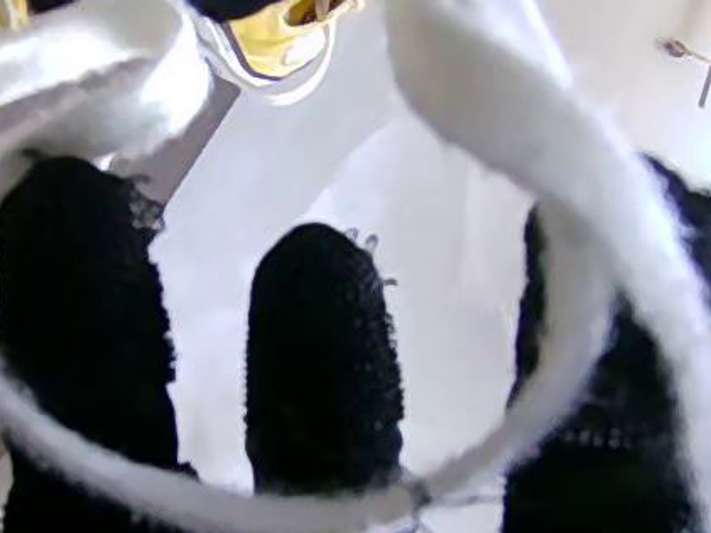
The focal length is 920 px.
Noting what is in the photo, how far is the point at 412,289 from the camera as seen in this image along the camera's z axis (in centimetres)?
57.6

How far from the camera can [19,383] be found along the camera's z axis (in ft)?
0.306

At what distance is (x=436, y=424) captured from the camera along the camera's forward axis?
54.8cm

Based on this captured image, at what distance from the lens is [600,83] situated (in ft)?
2.194

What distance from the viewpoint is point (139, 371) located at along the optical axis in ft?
0.315

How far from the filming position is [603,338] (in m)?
0.090

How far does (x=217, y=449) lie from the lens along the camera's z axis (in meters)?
0.518

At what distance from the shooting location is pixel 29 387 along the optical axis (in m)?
0.093

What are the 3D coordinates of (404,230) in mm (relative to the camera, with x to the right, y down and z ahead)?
(29, -21, 589)

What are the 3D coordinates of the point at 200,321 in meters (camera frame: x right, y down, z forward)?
(-0.094, 0.034, 0.548)

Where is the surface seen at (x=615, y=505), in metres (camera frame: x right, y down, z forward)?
(0.026, 0.025, 0.096)

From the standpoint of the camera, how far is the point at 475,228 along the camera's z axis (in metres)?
0.597
